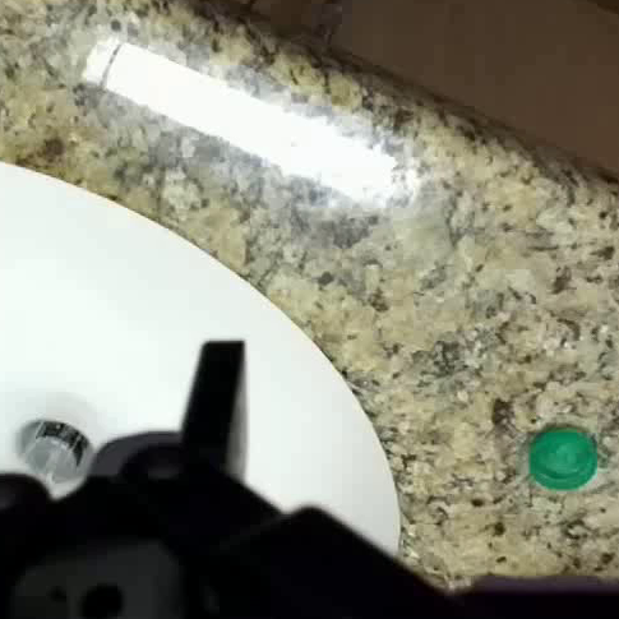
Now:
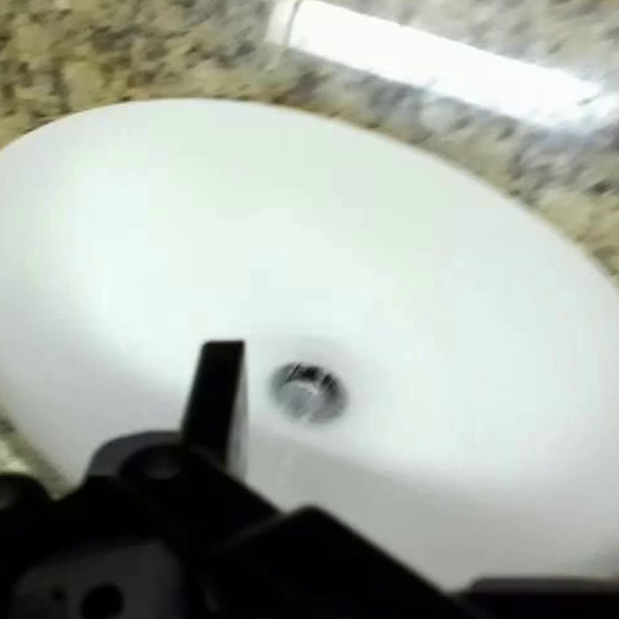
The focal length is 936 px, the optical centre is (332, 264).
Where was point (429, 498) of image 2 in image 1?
hidden
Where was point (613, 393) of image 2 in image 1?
[335, 472]
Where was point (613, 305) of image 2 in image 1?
[336, 388]
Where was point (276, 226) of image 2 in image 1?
[15, 284]
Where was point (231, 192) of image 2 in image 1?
out of view
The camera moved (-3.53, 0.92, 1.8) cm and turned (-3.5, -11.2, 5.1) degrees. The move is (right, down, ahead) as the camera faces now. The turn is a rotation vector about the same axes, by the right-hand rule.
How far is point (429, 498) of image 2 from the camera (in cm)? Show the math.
Match in image 1: hidden, so can't triangulate
Estimated depth ~ 54.4 cm
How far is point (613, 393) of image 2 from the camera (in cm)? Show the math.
Match in image 1: (335, 472)
Lens distortion: small
With the camera's turn undone = (335, 472) rotated by (3.5, 11.2, -5.1) degrees = (535, 407)
Disparity in x = 535 - 613 = -78 px
Pixels from centre = 535 - 332 = 203 px
Depth = (focal length * move right - pixels from centre * move ahead) / disparity = (936 * (-3.53) - 203 * 1.8) / (-78) = (-3304.08 - 365.4) / (-78) = -3669.48 / (-78) = 47.0 cm
